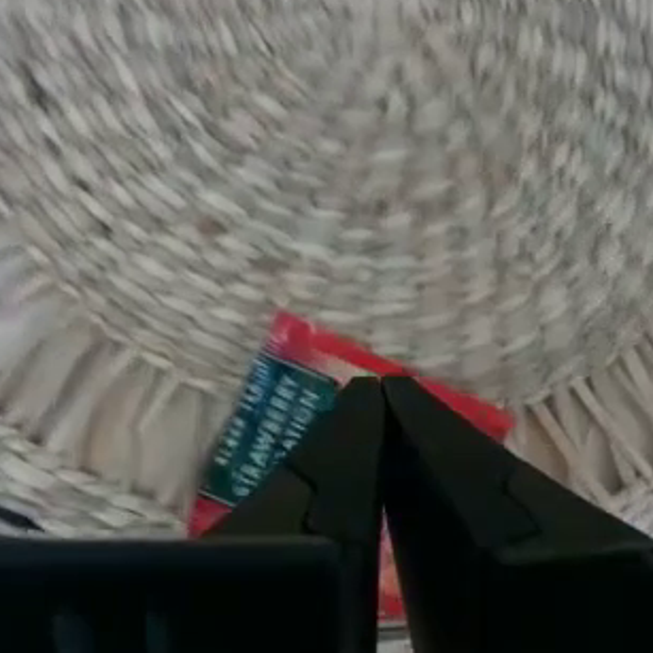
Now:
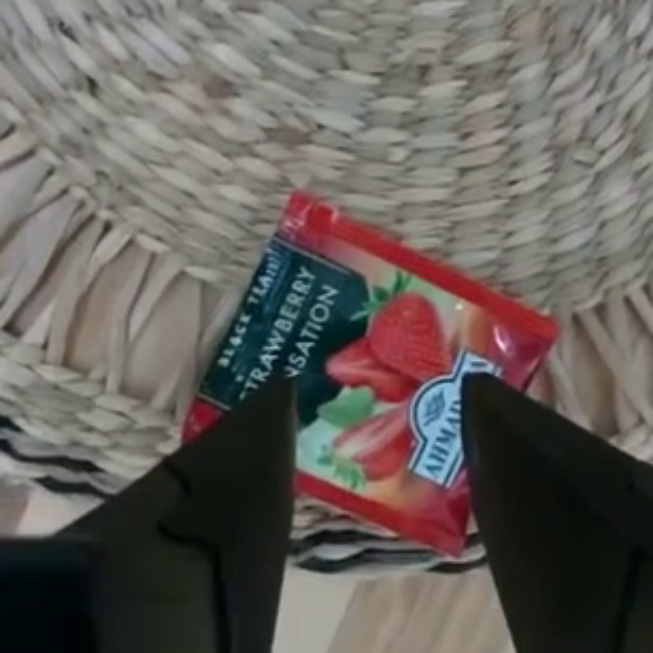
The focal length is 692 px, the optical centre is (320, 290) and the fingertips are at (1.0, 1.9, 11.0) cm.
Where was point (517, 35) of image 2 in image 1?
[460, 173]
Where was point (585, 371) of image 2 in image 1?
[542, 455]
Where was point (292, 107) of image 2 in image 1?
[272, 240]
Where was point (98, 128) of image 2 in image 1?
[111, 265]
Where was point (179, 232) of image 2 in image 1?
[180, 350]
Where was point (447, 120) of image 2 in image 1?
[405, 245]
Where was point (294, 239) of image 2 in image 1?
[278, 351]
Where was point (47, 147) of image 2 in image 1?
[68, 282]
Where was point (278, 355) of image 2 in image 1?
[267, 453]
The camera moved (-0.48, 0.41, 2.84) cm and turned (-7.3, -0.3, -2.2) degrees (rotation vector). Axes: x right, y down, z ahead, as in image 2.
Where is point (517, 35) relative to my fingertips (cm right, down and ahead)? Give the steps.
In image 1: (460, 173)
Lens distortion: small
Corrected for the turn = (460, 173) rotated by (7.3, 0.3, 2.2) degrees = (474, 85)
Disparity in y = 85 - 35 = 50 px
Pixels from centre = 85 - 290 = -205 px
Depth = (focal length · move down - pixels from centre · move ahead) / disparity = (692 · 0.41 - (-205) · 2.84) / 50 = (283.72 - (-582.2)) / 50 = 865.92 / 50 = 17.3 cm
Right of the camera = (x - centre x) · depth / focal length = (517 - 320) · 17.3 / 692 = 4.9 cm
Down from the camera = (y - centre y) · depth / focal length = (35 - 290) · 17.3 / 692 = -6.4 cm
From the fingertips = (right, down, depth) - fingertips = (4.9, -6.4, 17.3) - (1.0, 1.9, 11.0) = (3.9, -8.3, 6.3) cm
Between the fingers? no
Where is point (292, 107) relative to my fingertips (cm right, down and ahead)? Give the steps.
In image 1: (272, 240)
Lens distortion: small
Corrected for the turn = (272, 240) rotated by (7.3, 0.3, 2.2) degrees = (279, 148)
Disparity in y = 148 - 107 = 41 px
Pixels from centre = 148 - 290 = -142 px
Depth = (focal length · move down - pixels from centre · move ahead) / disparity = (692 · 0.41 - (-142) · 2.84) / 41 = (283.72 - (-403.28)) / 41 = 687 / 41 = 16.8 cm
Right of the camera = (x - centre x) · depth / focal length = (292 - 320) · 16.8 / 692 = -0.7 cm
Down from the camera = (y - centre y) · depth / focal length = (107 - 290) · 16.8 / 692 = -4.4 cm
From the fingertips = (right, down, depth) - fingertips = (-0.7, -4.4, 16.8) - (1.0, 1.9, 11.0) = (-1.7, -6.3, 5.8) cm
Between the fingers? no
